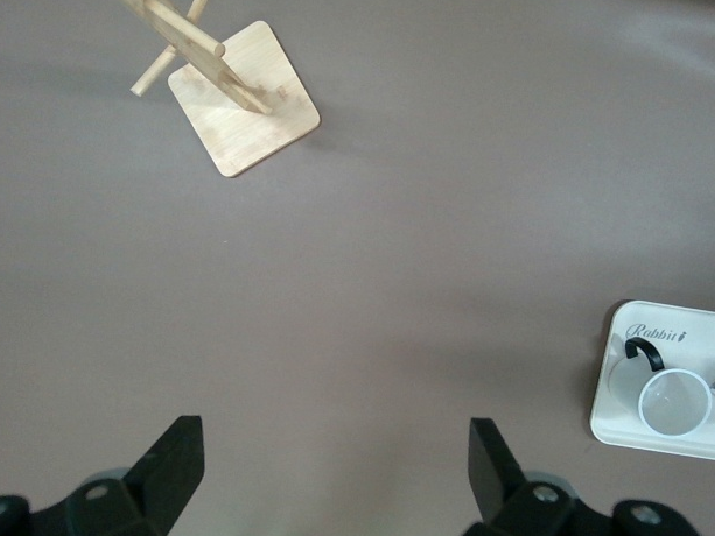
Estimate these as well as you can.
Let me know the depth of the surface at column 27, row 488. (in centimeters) 69.8 centimeters
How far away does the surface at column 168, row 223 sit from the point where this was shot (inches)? 25.7 inches
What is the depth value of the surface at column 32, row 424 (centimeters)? 68.8 centimeters
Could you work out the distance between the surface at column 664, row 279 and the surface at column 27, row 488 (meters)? 1.010 meters
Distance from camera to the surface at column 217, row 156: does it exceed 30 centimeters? yes
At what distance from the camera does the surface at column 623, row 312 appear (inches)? 25.4 inches
